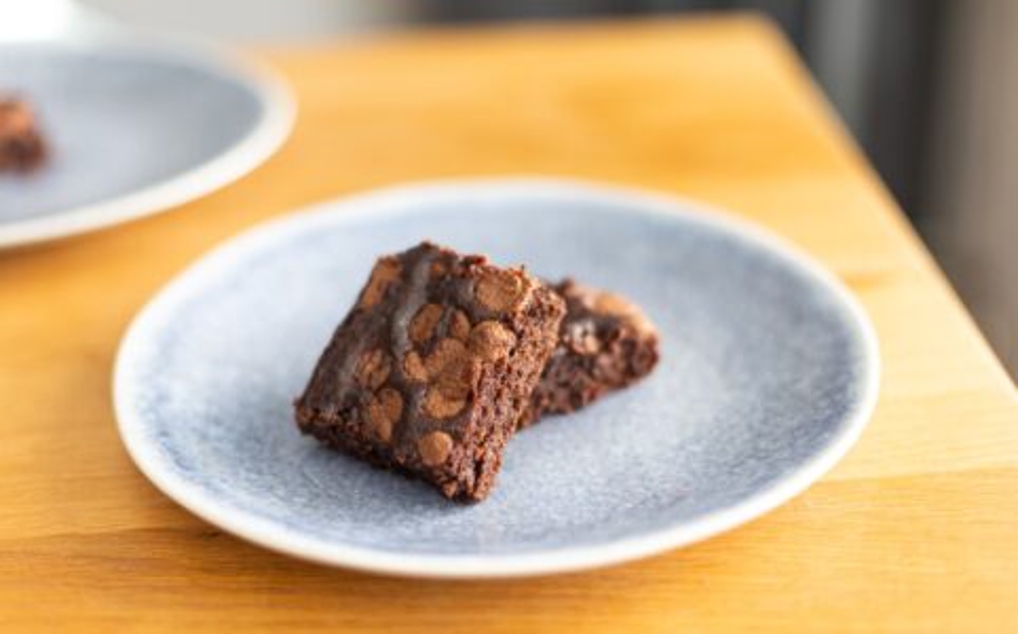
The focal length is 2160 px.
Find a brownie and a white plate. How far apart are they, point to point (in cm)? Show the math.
Brownie: pixel (434, 368), depth ≈ 55.2 cm
White plate: pixel (564, 472), depth ≈ 56.5 cm
Gap across the image ≈ 4.4 cm
Depth gap = 56.5 − 55.2 = 1.3 cm
Distance = √(gap across the image² + depth gap²) = √(4.4² + 1.3²) = 4.6 cm
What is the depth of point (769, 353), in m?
0.611
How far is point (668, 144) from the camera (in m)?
0.808
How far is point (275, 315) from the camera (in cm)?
64.4
